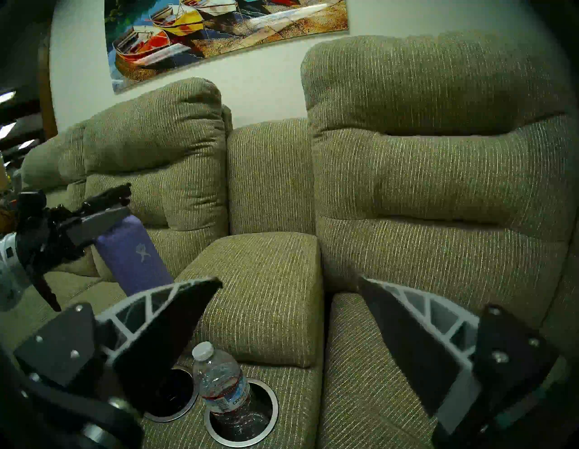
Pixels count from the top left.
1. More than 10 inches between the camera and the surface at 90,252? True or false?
True
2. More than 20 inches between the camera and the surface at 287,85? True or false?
True
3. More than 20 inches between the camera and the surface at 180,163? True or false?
True
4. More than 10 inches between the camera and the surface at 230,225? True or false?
True
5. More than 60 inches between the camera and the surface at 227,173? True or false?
False
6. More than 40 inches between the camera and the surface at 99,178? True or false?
False
